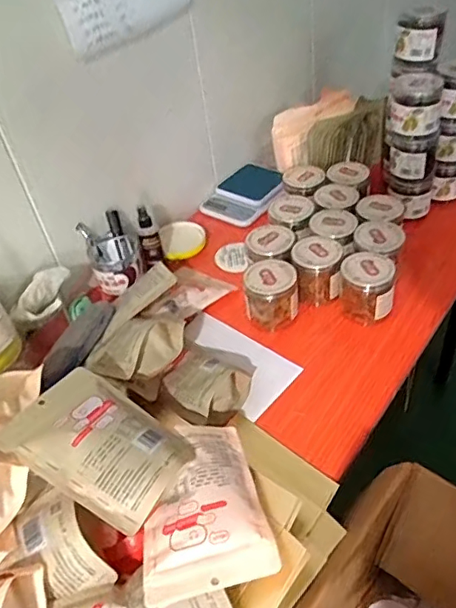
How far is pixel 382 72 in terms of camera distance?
3.761 feet

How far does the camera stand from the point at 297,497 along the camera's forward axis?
617mm

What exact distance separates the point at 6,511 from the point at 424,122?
0.81 m

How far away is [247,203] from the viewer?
3.544 ft

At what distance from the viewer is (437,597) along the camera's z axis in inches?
23.25

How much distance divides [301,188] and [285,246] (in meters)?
0.19

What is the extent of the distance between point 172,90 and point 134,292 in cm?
42.6

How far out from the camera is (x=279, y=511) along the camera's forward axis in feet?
1.95

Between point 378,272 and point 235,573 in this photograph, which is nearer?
point 235,573

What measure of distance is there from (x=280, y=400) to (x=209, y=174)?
543mm

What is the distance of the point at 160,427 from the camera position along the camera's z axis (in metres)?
0.62

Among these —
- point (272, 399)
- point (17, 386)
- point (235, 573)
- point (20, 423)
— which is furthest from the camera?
point (272, 399)

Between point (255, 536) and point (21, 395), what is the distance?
32.3cm

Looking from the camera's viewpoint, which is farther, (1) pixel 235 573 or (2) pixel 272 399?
(2) pixel 272 399

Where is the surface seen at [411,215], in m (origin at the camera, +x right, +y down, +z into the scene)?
(0.349, -0.168, 0.977)

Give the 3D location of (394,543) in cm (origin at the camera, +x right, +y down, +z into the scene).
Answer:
(19.8, 28.3, 61.6)

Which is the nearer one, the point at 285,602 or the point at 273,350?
the point at 285,602

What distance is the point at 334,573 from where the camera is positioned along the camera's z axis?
1.859 ft

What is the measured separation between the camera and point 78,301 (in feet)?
2.88

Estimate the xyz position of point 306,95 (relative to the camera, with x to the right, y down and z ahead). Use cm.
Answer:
(20.2, -53.2, 132.5)

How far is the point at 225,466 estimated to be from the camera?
60.7 cm

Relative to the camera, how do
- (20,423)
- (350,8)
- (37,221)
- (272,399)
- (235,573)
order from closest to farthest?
(235,573)
(20,423)
(272,399)
(37,221)
(350,8)

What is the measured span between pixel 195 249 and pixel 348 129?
1.279 ft
